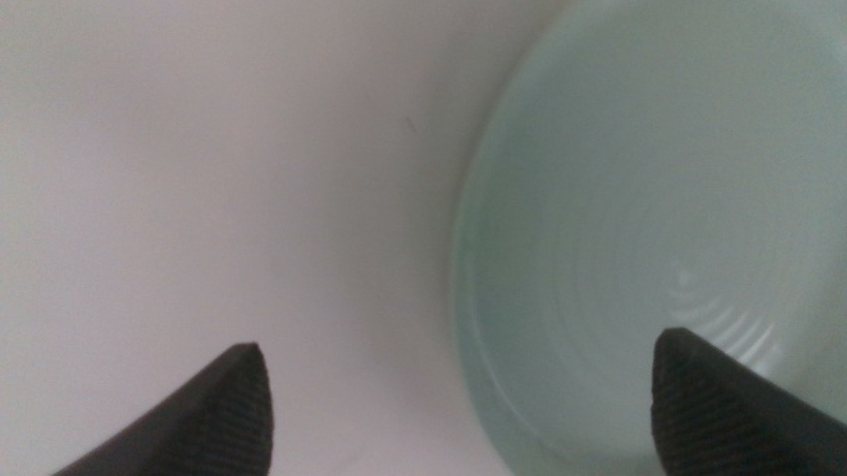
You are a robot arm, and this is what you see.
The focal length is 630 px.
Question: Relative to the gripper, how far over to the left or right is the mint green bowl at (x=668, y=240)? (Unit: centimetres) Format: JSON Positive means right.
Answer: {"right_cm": 6.8}

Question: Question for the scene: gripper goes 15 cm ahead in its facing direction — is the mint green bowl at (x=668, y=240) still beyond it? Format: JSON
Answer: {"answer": false}

